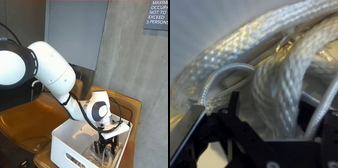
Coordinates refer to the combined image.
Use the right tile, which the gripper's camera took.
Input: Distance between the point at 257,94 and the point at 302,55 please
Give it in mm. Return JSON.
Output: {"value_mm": 46}
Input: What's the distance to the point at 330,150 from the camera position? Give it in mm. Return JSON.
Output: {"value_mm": 83}
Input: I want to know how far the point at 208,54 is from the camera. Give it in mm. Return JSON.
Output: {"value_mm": 125}
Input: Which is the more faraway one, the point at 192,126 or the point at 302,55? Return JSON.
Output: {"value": "point at 302,55"}
